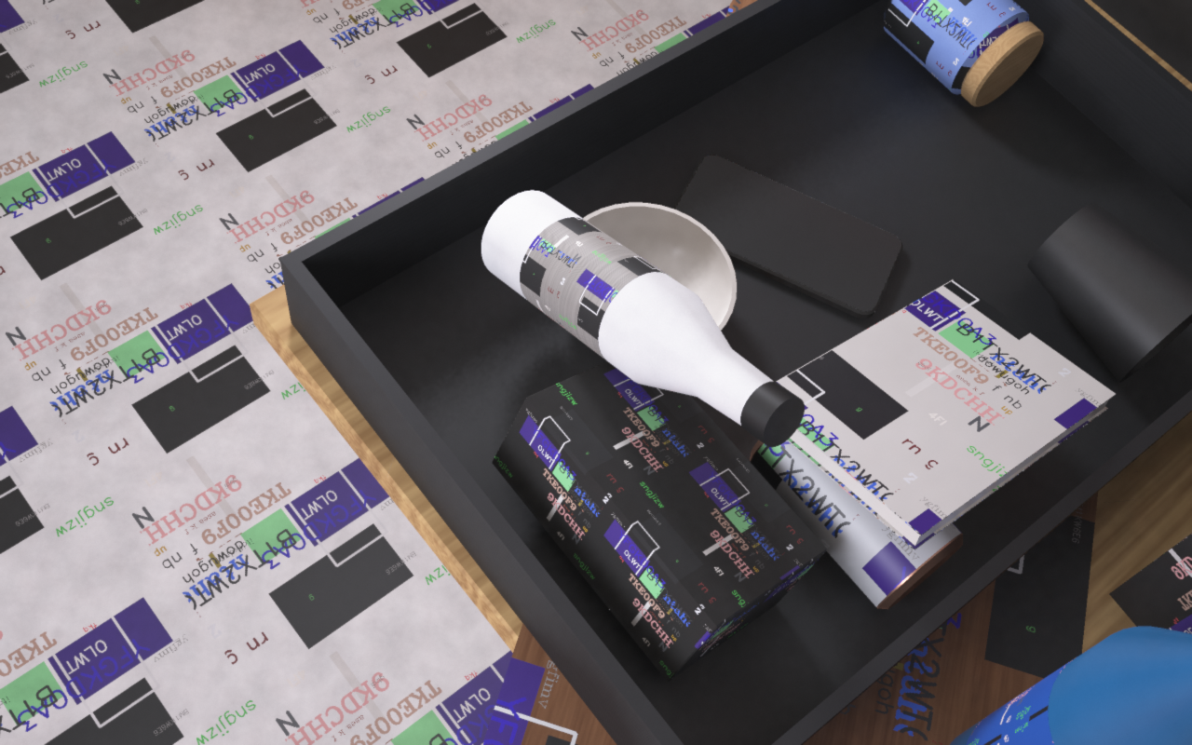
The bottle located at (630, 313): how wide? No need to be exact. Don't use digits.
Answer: Six centimetres
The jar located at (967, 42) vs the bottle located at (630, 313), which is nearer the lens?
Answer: The bottle
